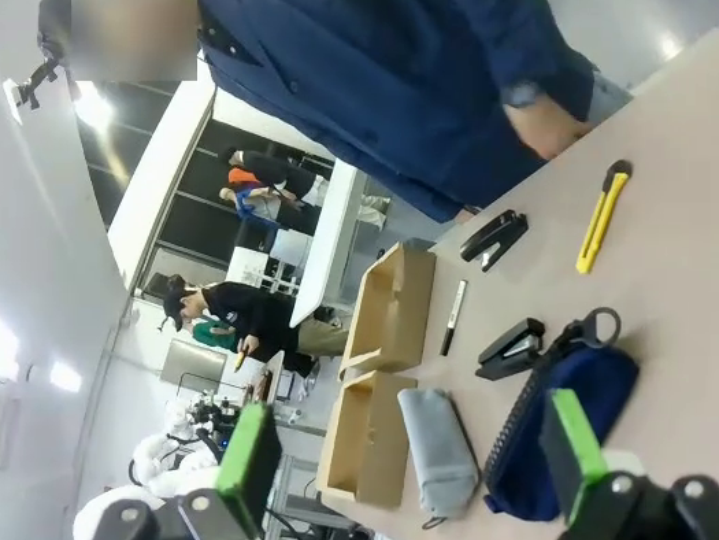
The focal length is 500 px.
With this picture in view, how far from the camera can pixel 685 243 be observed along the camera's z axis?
0.407 metres

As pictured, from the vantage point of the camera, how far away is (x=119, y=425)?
17.404 ft

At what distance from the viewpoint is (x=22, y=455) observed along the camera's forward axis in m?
3.116

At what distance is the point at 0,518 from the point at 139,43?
12.461 ft

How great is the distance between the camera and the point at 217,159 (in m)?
6.321

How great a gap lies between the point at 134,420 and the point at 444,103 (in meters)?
5.872

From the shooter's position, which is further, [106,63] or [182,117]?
[182,117]

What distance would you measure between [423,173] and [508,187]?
15.2cm

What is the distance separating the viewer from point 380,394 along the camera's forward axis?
2.819 ft

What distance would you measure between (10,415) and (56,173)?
1.753 metres

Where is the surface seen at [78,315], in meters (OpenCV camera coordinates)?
(-2.665, 0.422, 4.134)

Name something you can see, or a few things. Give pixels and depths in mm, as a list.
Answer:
- grey case (440, 451): 630 mm

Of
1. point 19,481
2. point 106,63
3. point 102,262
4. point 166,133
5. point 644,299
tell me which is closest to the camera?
point 644,299

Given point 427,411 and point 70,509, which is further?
point 70,509

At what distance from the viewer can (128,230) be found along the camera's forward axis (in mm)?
5486

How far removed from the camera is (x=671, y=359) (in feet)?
1.261

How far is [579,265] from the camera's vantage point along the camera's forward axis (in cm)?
54.9

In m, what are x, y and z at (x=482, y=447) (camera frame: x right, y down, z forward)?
(0.168, 0.244, 0.631)
